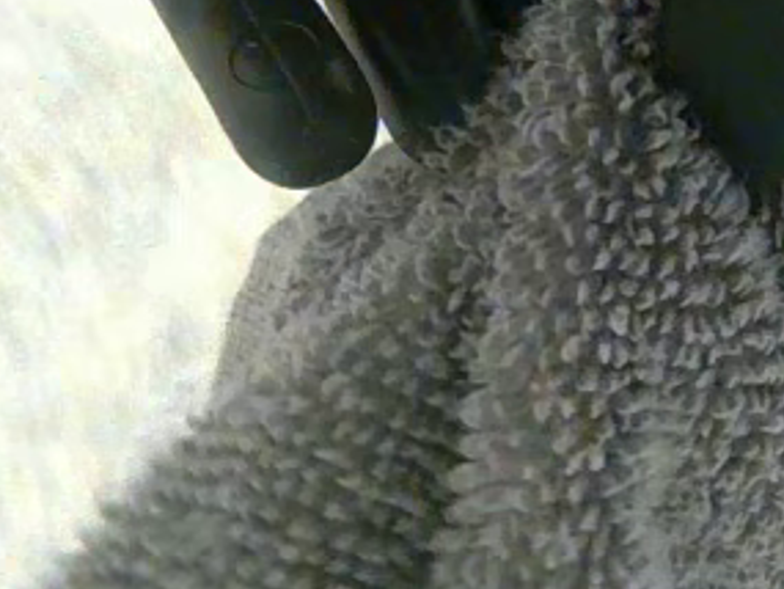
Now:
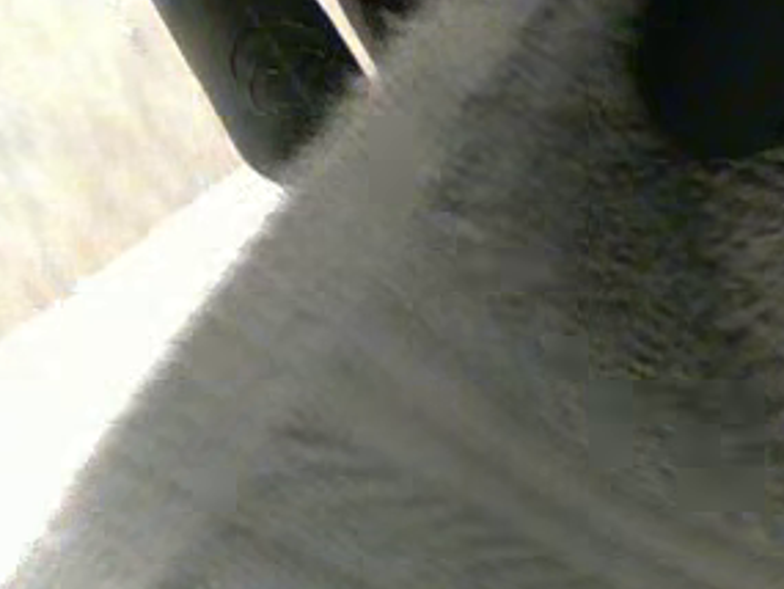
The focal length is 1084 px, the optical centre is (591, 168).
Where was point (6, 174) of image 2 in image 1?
[30, 454]
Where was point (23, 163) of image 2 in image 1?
[48, 445]
